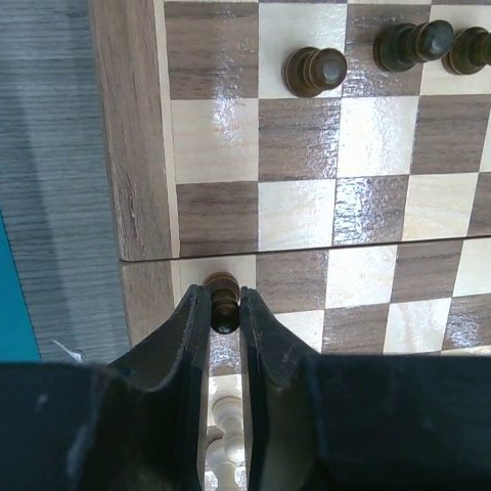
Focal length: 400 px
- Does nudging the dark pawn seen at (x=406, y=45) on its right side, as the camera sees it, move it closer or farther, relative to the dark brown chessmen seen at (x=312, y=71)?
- Closer
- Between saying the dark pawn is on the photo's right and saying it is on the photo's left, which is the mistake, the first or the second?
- The second
